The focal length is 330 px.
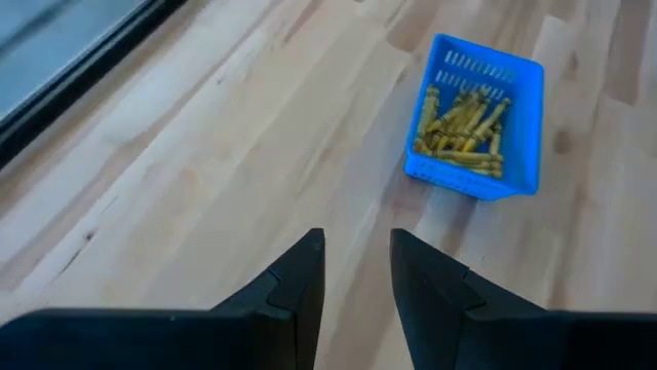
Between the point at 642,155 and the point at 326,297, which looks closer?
the point at 326,297

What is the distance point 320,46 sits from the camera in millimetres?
396

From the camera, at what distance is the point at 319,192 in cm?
32.2

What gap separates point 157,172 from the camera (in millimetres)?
317

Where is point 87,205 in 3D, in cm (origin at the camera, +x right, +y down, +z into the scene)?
(-22.0, 1.6, 29.8)

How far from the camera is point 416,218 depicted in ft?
1.047

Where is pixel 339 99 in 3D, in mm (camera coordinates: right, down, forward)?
(10, -98, 368)

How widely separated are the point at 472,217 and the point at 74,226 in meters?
0.366

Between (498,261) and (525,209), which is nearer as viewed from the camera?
(498,261)

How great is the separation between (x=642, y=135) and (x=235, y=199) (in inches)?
18.18

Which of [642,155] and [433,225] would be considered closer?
[433,225]

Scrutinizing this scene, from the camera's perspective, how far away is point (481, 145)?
1.159 feet

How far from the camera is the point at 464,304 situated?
6.1 centimetres

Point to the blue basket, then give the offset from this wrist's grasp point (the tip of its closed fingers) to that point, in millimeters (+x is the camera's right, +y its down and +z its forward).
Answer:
[528,122], offset (180, -82, 208)

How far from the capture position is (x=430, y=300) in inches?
2.85

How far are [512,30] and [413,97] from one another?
0.190 metres

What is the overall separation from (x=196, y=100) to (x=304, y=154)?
131mm

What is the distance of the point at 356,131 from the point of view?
1.158ft
